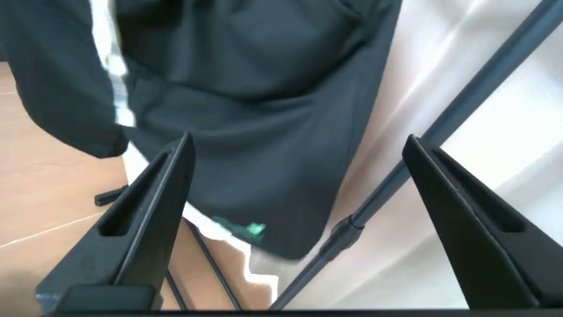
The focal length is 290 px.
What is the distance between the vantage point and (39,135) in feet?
4.133

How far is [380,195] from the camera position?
1.028 ft

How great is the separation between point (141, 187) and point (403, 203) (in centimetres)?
51.4

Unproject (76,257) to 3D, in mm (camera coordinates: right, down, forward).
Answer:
(-58, 28, 80)

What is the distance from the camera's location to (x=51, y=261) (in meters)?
0.955

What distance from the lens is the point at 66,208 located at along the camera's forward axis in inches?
43.11

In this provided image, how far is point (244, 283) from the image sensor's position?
112.5cm

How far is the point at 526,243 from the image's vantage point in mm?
85

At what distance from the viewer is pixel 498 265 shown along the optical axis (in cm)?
8.4

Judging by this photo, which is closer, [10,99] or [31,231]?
[31,231]

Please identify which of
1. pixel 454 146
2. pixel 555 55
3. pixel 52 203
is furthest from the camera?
pixel 52 203

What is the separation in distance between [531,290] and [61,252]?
4.176 feet

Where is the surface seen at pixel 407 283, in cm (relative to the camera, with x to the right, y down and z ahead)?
(28.0, 26.9, 61.5)

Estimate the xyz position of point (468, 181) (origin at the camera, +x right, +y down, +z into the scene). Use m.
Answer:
(0.074, 0.008, 0.110)

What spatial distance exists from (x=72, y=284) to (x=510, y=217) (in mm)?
134

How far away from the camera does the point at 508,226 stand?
3.69 inches

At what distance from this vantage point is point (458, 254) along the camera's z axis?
0.106 meters

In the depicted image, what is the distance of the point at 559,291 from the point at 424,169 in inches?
2.53

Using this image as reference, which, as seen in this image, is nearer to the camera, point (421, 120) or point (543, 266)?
point (543, 266)

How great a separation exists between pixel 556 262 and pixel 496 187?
0.432 m

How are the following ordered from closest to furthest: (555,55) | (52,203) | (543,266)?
(543,266) → (555,55) → (52,203)

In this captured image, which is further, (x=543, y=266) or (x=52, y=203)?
(x=52, y=203)
